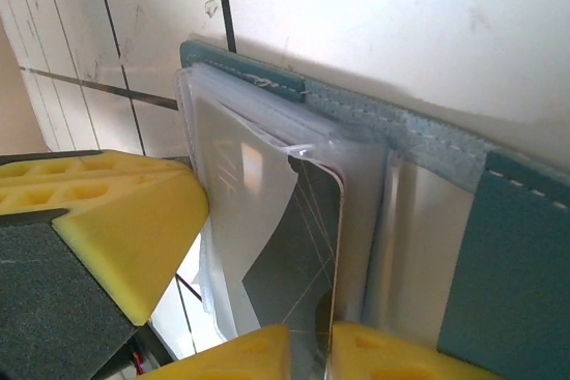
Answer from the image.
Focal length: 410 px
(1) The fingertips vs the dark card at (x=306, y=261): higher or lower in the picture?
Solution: lower
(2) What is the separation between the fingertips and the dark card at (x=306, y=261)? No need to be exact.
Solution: 0.02 m
